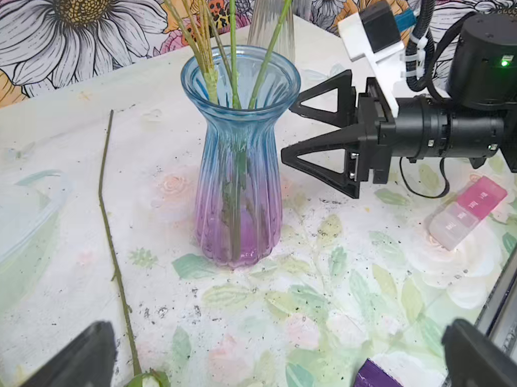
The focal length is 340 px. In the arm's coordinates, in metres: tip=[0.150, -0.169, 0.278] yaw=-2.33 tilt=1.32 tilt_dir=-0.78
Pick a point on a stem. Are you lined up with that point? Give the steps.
Stem: at (117, 272)
Going straight down, the gripper lands: below the picture
Error right in the picture: about -0.162 m
Error up in the picture: about 0.170 m
Picture right, in the arm's axes = (cos(yaw), sin(yaw)) = (cos(-2.33), sin(-2.33)) = (-0.688, -0.725)
Picture up, in the arm's axes = (-sin(yaw), cos(yaw)) = (0.725, -0.688)
Move = error right * picture right + error up * picture up = -0.162 * (-0.688, -0.725) + 0.170 * (0.725, -0.688) = (0.235, 0.000) m
Goal = tip + move = (0.150, -0.169) + (0.235, 0.000) = (0.385, -0.169) m
Distance to move = sqrt(0.235^2 + 0.000^2) = 0.235 m
Lined up (within 0.02 m)? 0.235 >= 0.02, so no
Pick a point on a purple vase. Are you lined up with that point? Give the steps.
Purple vase: at (237, 192)
Going straight down, the gripper lands: below the picture
Error right in the picture: about -0.027 m
Error up in the picture: about 0.185 m
Picture right, in the arm's axes = (cos(yaw), sin(yaw)) = (cos(-2.33), sin(-2.33)) = (-0.688, -0.725)
Picture up, in the arm's axes = (-sin(yaw), cos(yaw)) = (0.725, -0.688)
Move = error right * picture right + error up * picture up = -0.027 * (-0.688, -0.725) + 0.185 * (0.725, -0.688) = (0.153, -0.108) m
Goal = tip + move = (0.150, -0.169) + (0.153, -0.108) = (0.303, -0.277) m
Distance to move = sqrt(0.153^2 + (-0.108)^2) = 0.187 m
Lined up (within 0.02 m)? 0.187 >= 0.02, so no
